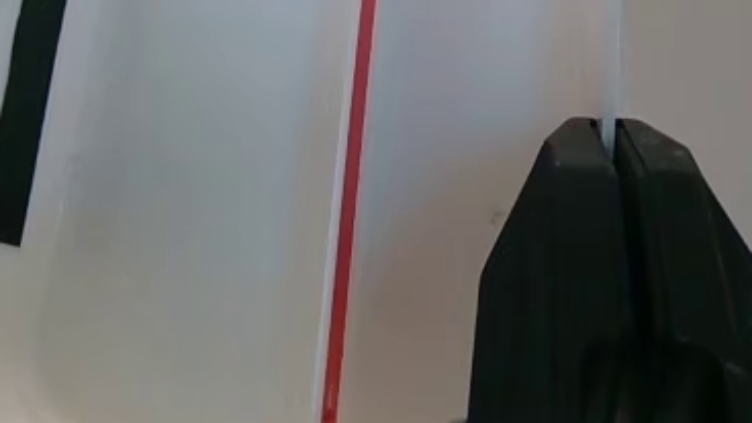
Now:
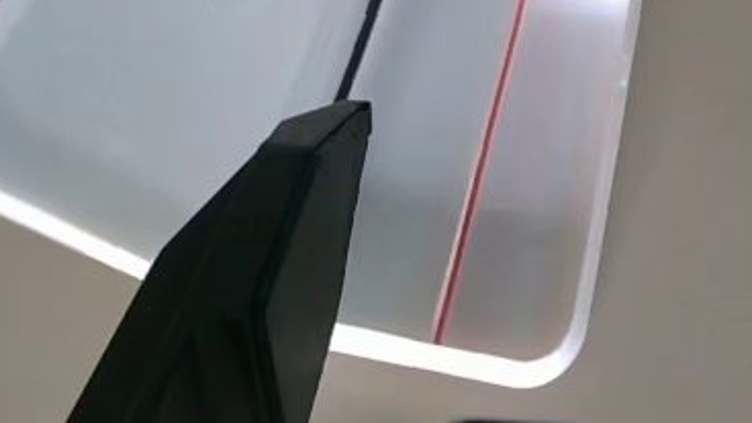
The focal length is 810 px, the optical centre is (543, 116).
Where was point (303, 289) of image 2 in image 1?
on the gripper
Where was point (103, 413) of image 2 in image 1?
on the gripper
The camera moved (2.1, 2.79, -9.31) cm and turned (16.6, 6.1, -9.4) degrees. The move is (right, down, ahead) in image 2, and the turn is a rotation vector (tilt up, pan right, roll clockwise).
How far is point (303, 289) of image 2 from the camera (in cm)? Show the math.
Same point in image 1: it moves with the camera, so can't triangulate
Estimated depth ≈ 9.0 cm
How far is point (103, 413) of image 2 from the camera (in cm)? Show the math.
Same point in image 1: it moves with the camera, so can't triangulate
Estimated depth ≈ 6.7 cm
